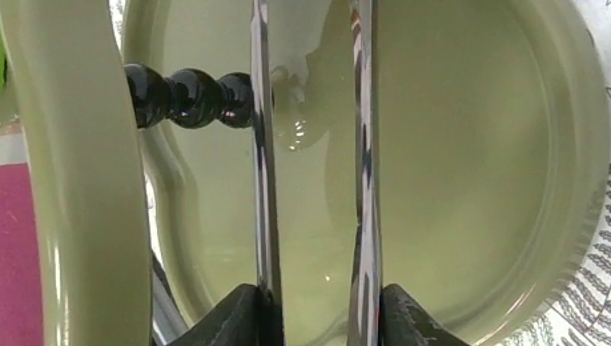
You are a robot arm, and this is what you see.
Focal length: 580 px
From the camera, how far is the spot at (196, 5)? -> 32.3 cm
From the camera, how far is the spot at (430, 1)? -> 21.0 cm
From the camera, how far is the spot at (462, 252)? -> 20.1 cm
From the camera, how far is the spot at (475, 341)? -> 19.0 cm
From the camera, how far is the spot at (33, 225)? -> 12.1 cm
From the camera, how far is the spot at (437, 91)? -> 20.9 cm
